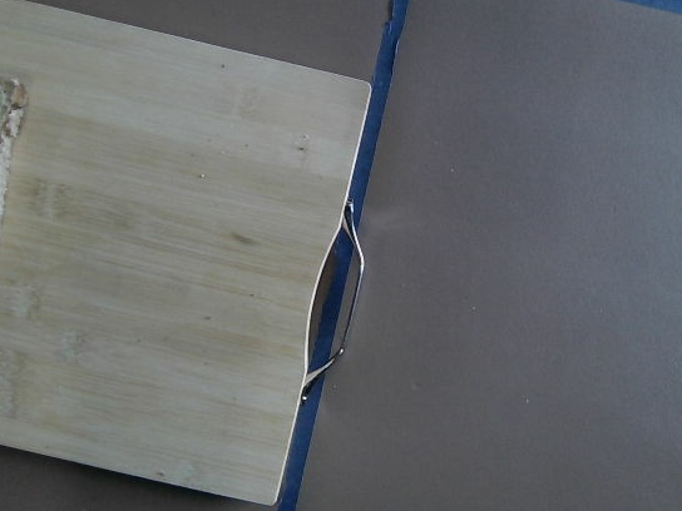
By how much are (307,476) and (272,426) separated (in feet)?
0.13

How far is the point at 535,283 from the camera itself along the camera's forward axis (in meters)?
0.34

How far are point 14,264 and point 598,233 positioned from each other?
0.34 metres

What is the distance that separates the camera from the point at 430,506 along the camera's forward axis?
34.4 centimetres

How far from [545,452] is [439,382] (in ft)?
0.25

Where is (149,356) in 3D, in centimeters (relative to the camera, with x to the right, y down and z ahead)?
(-10.8, 5.7, 32.9)

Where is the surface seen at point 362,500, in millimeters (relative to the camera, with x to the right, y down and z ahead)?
(13, 145, 344)

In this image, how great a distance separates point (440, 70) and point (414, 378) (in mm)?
180

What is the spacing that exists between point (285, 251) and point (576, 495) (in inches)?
8.87

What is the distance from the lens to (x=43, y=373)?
0.33m

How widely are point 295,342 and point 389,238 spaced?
0.08 metres

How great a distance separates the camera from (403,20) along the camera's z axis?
332 mm

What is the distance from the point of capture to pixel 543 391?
342 millimetres

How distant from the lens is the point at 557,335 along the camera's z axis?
1.118 ft

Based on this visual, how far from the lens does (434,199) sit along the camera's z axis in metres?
0.34

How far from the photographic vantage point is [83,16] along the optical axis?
323 mm

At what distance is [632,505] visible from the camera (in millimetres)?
345

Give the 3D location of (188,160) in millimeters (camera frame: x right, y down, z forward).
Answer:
(-85, -53, 324)
